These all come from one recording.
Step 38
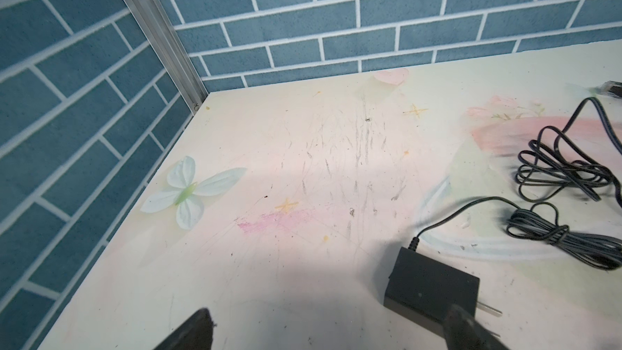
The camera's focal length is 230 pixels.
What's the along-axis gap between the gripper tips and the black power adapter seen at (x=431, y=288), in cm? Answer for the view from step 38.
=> 4.0
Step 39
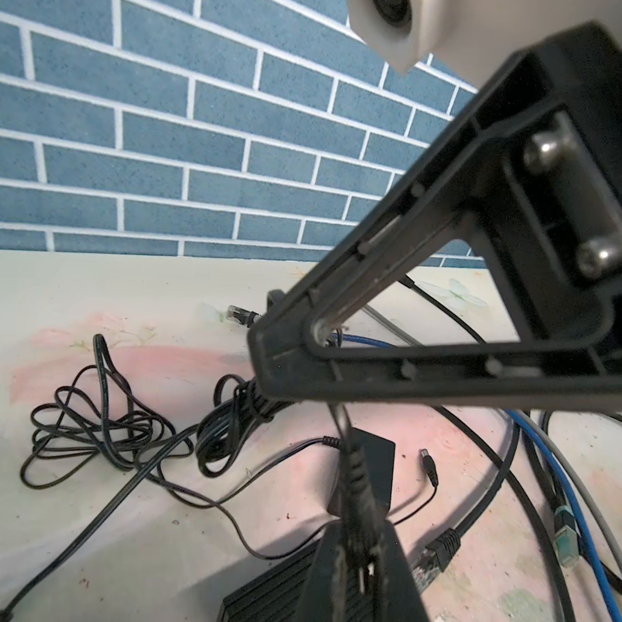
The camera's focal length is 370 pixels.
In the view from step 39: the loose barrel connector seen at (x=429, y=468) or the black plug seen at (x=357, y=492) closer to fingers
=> black plug
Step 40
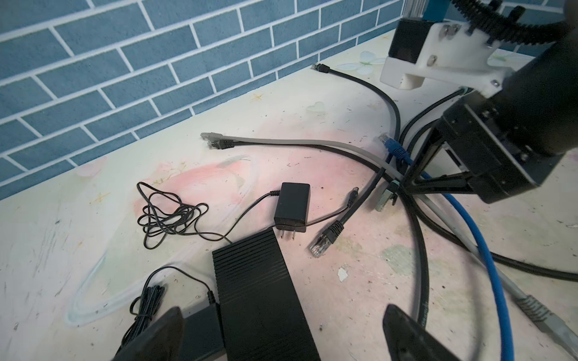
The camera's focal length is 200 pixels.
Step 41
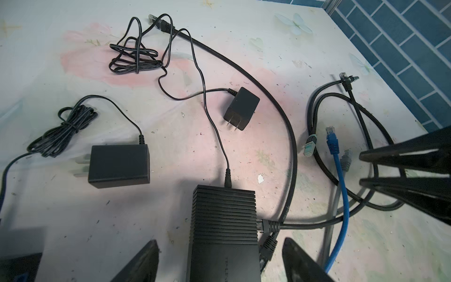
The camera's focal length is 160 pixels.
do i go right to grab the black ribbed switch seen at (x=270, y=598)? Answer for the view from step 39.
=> No.
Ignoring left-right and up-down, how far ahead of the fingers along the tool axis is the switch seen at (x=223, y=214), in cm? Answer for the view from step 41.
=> 5.5
